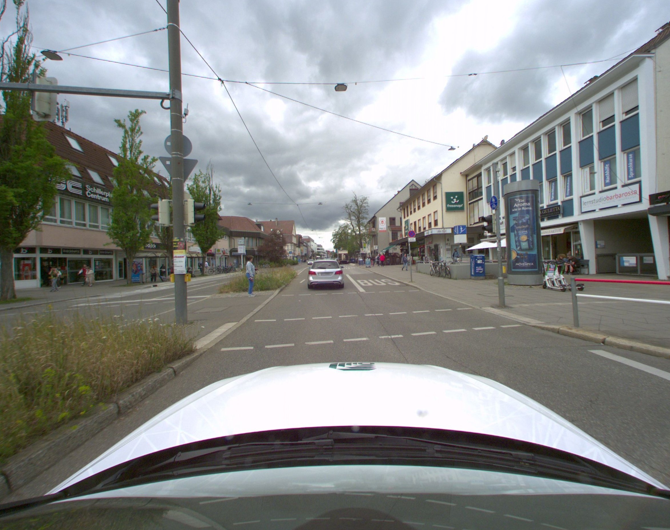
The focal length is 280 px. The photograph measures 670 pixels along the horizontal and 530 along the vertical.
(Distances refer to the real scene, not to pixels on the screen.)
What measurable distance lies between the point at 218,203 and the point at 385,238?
34.5 m

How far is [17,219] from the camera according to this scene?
49.5ft

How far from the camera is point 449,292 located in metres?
11.4

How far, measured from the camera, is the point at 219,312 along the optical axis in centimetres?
804

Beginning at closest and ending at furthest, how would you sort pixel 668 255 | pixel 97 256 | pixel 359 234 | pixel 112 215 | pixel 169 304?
1. pixel 169 304
2. pixel 668 255
3. pixel 112 215
4. pixel 97 256
5. pixel 359 234

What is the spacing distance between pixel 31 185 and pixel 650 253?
30589 mm

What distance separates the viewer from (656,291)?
30.6 ft

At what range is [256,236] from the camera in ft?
212

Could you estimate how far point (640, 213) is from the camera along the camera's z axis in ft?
44.6

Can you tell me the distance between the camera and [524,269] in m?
12.3

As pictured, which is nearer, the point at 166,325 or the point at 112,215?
the point at 166,325

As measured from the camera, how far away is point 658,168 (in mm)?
11634

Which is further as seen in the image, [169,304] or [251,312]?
[169,304]

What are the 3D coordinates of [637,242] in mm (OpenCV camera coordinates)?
(17661, -1276, 15247)

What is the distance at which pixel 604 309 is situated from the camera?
6.95 m

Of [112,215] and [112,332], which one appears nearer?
[112,332]

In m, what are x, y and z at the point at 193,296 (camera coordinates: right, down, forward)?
(-6.35, 1.39, 12.94)

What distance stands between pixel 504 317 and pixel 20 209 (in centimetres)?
2239

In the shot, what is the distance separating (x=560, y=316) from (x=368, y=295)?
238 inches

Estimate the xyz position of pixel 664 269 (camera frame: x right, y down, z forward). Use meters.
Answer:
(14.86, 0.18, 11.76)

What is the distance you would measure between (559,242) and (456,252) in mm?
7630

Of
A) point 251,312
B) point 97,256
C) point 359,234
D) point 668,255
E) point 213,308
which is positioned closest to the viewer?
point 251,312

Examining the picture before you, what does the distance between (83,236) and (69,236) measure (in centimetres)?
126
